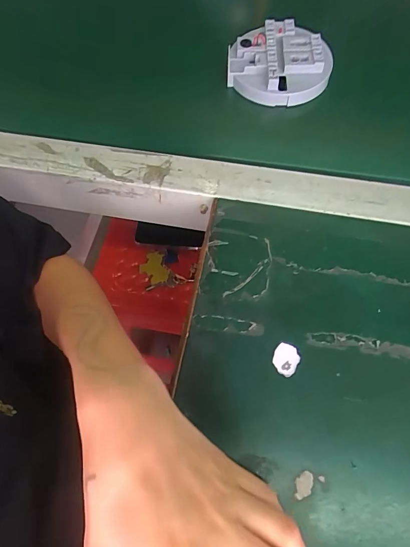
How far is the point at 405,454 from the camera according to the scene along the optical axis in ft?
0.710

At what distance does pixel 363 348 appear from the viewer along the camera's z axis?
9.49 inches

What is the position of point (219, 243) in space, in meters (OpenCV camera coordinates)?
(0.011, -0.024, 0.275)

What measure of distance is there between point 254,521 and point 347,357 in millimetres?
119

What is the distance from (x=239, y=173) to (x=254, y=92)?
9.9 centimetres

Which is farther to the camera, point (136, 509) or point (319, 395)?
point (319, 395)

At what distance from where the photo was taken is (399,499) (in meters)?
0.208

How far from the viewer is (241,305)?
0.839 ft

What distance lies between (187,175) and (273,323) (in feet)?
0.493

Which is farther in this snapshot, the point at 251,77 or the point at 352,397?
the point at 251,77

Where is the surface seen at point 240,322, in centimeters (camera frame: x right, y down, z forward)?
(2.6, 3.5, 25.1)

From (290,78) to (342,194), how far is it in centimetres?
14.7

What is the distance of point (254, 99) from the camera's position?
1.128ft

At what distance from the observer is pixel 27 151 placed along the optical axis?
0.319m

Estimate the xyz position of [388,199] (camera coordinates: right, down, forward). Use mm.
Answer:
(153, -62, 288)

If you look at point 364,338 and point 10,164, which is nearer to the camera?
point 364,338

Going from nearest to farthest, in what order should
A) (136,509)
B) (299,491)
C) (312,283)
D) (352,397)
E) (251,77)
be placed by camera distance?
(136,509), (299,491), (352,397), (312,283), (251,77)

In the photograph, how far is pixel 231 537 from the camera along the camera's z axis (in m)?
0.166

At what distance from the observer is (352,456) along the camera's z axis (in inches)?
8.72

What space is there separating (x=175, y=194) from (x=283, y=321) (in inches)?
5.62

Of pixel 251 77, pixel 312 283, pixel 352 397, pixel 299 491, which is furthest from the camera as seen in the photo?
pixel 251 77

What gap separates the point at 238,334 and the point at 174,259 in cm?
34.3

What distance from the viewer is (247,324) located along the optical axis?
0.250m
